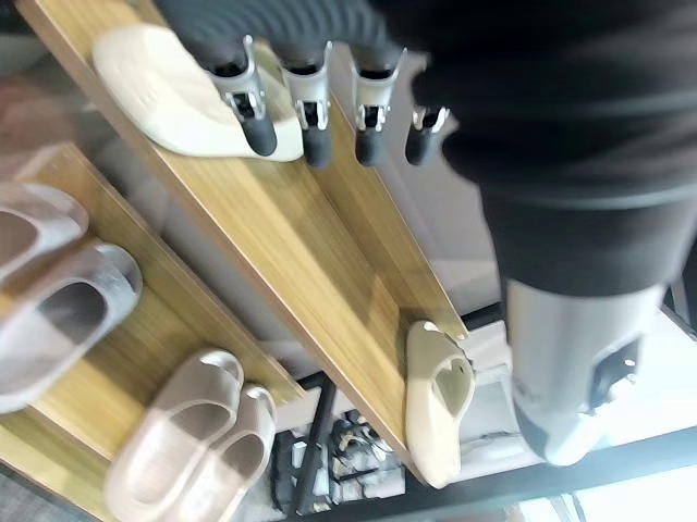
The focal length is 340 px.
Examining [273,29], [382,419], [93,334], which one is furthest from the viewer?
[93,334]

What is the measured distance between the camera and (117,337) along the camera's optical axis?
0.500 meters

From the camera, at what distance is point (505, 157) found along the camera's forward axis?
6.2 centimetres

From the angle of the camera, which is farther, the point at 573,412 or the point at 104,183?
the point at 104,183

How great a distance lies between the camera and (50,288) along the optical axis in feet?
1.331

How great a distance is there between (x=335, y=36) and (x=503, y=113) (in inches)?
1.47

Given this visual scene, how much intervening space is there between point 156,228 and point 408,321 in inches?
17.24

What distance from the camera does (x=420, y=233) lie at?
0.567 meters

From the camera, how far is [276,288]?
28.0cm

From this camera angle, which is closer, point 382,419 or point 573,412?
point 573,412

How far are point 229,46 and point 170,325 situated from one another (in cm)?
59.3

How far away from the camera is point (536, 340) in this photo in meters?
0.092

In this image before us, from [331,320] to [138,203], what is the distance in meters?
0.403

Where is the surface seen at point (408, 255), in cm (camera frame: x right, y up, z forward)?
(8.0, 3.7, 51.3)

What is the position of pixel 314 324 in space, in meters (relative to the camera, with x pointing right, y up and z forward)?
(-0.038, -0.042, 0.313)

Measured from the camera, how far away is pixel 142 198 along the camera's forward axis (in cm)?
53.8

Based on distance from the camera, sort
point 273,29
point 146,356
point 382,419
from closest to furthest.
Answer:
point 273,29 → point 382,419 → point 146,356

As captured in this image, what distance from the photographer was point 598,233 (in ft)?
0.211

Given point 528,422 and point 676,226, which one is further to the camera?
point 528,422

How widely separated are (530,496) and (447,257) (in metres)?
0.356

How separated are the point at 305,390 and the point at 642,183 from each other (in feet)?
2.350

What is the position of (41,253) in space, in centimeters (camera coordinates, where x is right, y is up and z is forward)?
(-37.6, 3.0, 41.3)

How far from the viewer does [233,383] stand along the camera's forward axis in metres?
0.569
